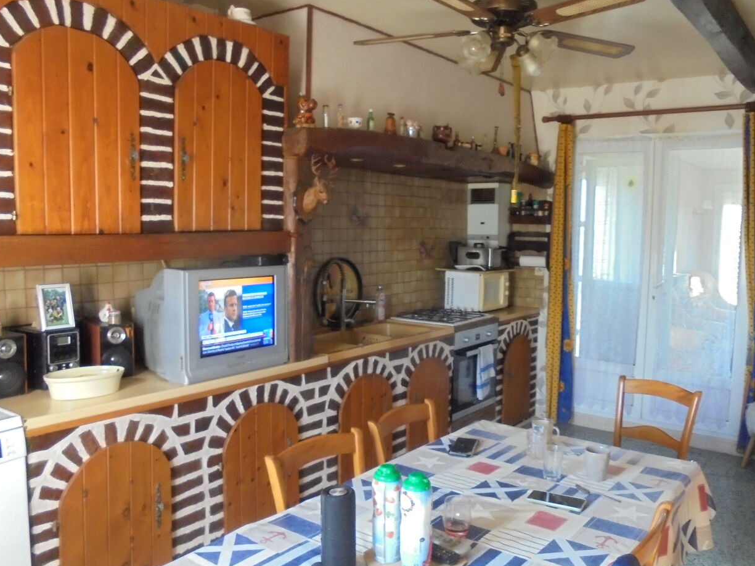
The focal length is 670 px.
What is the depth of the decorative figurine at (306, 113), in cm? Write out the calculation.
Endpoints: (307, 95), (303, 127)
Physical span ≈ 14.9 cm
Span in pixels = √((307 - 303)² + (127 - 95)²) = 32 px
Distance from the camera = focal length × physical span / span in pixels = 670 × 14.9 / 32 = 312.0 cm
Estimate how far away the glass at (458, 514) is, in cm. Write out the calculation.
Endpoints: (459, 494), (457, 539)
Physical span ≈ 12.0 cm
Span in pixels = √((459 - 457)² + (539 - 494)²) = 45 px
Distance from the camera = focal length × physical span / span in pixels = 670 × 12.0 / 45 = 178.7 cm
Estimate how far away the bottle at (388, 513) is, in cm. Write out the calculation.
Endpoints: (386, 463), (386, 564)
Physical span ≈ 24.7 cm
Span in pixels = 564 - 463 = 101 px
Distance from the camera = focal length × physical span / span in pixels = 670 × 24.7 / 101 = 163.9 cm
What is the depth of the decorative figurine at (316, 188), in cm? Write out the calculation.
Endpoints: (329, 155), (303, 221)
Physical span ≈ 32.2 cm
Span in pixels = √((329 - 303)² + (221 - 155)²) = 71 px
Distance from the camera = focal length × physical span / span in pixels = 670 × 32.2 / 71 = 303.9 cm
